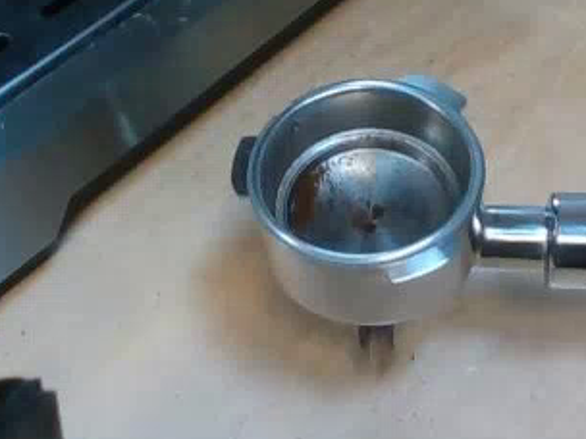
What's the z-distance of the point at (91,218) from the camera? [centimetres]
36.9
which is nearer, the point at (561,49) or the point at (448,112)
point at (448,112)
Camera-to-point at (415,91) range? [centimetres]
31.8
Work out how far the point at (525,334) is from the camera's viewpoint. [centimetres]
34.9
I'm checking: the point at (118,262) further than 50 cm from the camera?
No.
